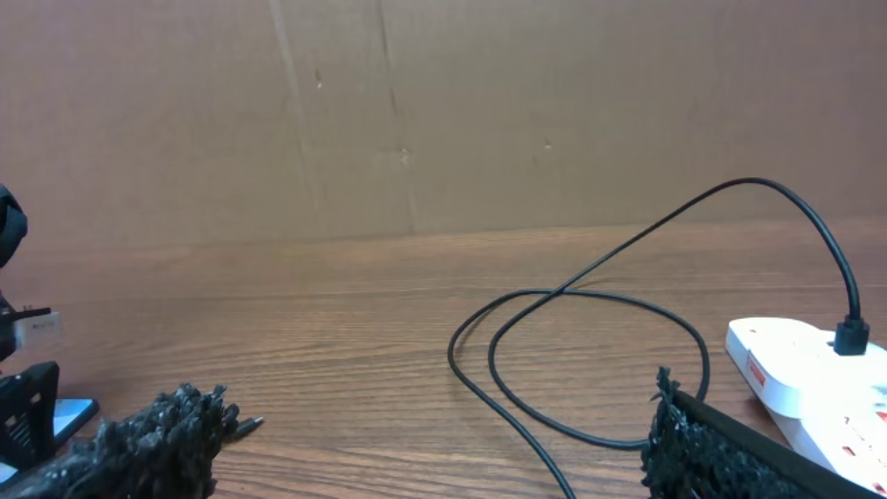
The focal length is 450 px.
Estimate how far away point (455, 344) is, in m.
0.417
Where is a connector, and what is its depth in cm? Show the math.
Location: (851, 334)
Edges: (849, 354), (853, 319)
Span in the image = sqrt((853 - 849)^2 + (354 - 319)^2) = 35 px
Real span ≈ 2.1 cm
Distance from the camera = focal length * real span / span in the image = 450 * 2.1 / 35 = 27.0 cm
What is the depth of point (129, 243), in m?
0.765
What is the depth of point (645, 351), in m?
0.375
